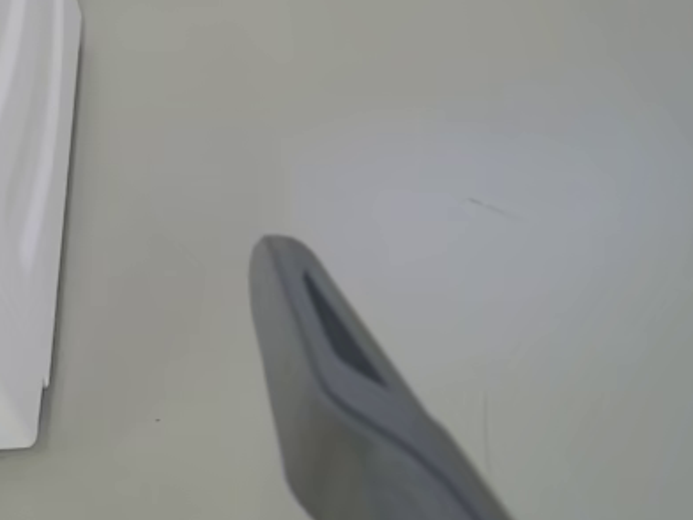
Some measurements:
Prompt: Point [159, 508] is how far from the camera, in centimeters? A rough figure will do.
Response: ~46 centimeters

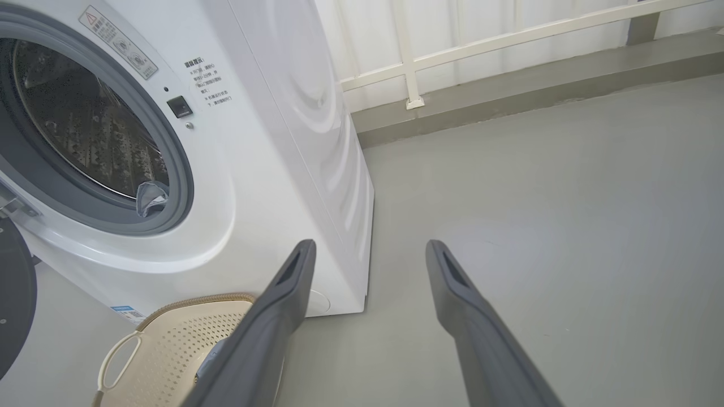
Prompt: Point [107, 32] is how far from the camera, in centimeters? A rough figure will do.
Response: ~26 centimeters

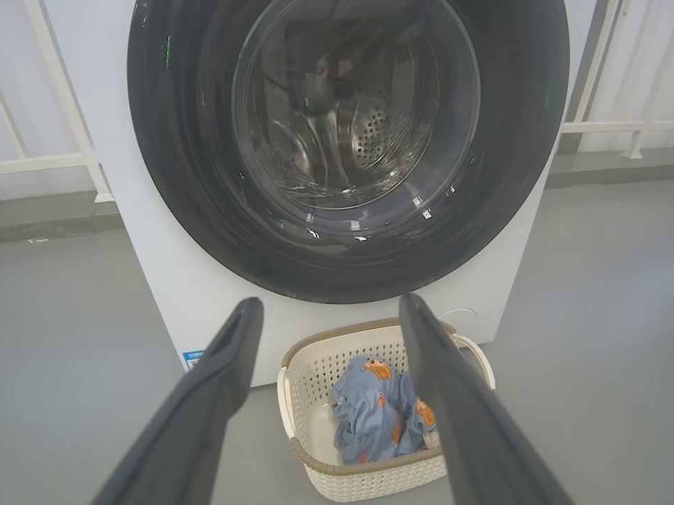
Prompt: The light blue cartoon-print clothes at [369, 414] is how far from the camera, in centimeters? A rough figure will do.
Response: ~47 centimeters

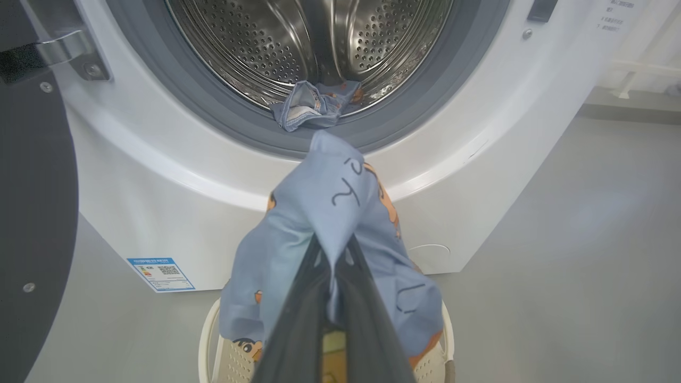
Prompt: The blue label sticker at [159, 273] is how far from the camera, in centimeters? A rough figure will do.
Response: ~40 centimeters

